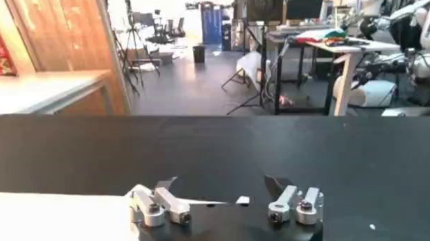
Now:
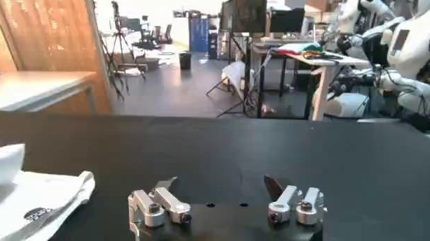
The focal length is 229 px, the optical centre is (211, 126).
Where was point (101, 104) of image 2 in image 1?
[116, 102]
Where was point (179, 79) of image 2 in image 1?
[193, 72]
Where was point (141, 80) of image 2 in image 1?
[155, 75]
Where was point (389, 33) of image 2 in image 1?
[423, 12]
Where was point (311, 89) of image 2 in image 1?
[331, 78]
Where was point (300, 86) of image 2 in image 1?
[319, 75]
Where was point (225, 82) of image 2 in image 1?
[241, 74]
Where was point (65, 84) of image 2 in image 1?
[80, 84]
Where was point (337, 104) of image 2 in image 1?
[361, 93]
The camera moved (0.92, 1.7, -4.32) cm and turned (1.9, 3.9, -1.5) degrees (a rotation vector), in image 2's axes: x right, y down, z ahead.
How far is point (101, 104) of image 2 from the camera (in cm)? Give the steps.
Match in image 1: (116, 102)
Lens distortion: small
With the camera's turn undone = (116, 102) rotated by (-1.9, -3.9, 1.5) degrees = (98, 106)
Shift in x = 98 − 101 = -3 px, too small to triangulate
Depth by eye ≈ 125.0 cm
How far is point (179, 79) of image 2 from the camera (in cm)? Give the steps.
Match in image 1: (193, 72)
Lens distortion: small
With the camera's turn undone = (193, 72) rotated by (-1.9, -3.9, 1.5) degrees = (179, 79)
Shift in x = 179 − 179 = 0 px, too small to triangulate
Depth by eye ≈ 460.1 cm
